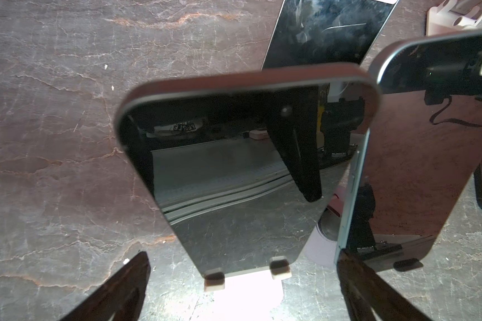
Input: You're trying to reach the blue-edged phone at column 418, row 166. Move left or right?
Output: Right, as far as I can tell.
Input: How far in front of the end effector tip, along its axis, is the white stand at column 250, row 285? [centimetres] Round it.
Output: Around 5 cm forward.
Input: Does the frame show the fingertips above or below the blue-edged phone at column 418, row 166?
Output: In the frame, the fingertips are below the blue-edged phone at column 418, row 166.
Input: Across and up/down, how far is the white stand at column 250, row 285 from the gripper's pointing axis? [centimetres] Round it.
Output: You'd move 1 cm right and 11 cm down.
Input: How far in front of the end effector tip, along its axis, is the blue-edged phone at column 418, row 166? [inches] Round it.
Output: Still 1 in.
